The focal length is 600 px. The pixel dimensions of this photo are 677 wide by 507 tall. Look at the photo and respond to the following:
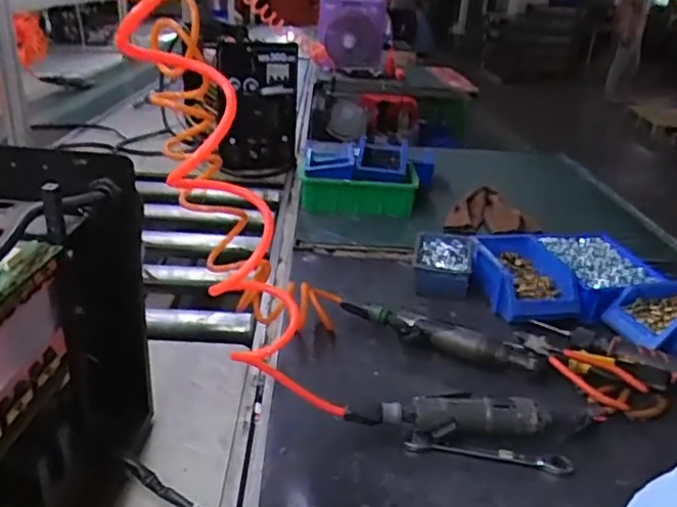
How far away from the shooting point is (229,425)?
68.0 centimetres

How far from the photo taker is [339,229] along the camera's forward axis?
1196 millimetres

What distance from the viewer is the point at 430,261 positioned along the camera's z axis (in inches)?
40.17

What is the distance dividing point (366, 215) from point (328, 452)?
699 millimetres

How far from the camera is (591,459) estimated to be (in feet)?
2.13

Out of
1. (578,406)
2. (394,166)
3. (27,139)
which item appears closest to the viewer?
(578,406)

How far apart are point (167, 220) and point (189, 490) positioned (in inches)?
28.14

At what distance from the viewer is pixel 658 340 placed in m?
0.80

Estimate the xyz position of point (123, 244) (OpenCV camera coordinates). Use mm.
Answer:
(-214, -9, 598)

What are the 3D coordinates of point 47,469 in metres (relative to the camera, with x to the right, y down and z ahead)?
(-0.261, 0.194, 0.537)

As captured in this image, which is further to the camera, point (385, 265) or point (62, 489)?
point (385, 265)

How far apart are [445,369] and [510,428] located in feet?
0.51

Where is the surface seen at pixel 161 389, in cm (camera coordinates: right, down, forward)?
(-21.4, 16.5, 72.4)

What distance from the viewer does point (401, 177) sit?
1232mm

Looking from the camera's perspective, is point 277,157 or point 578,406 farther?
point 277,157

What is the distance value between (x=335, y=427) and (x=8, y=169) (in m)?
0.43

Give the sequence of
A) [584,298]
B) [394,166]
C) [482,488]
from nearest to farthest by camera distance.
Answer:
[482,488], [584,298], [394,166]

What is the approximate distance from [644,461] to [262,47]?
1147 mm

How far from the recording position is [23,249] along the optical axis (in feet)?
1.60

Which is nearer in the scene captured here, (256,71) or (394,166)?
(394,166)

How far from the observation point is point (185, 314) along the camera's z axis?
0.92 meters

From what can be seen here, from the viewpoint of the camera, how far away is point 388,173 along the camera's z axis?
122.9 cm

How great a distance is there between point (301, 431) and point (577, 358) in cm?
36.0
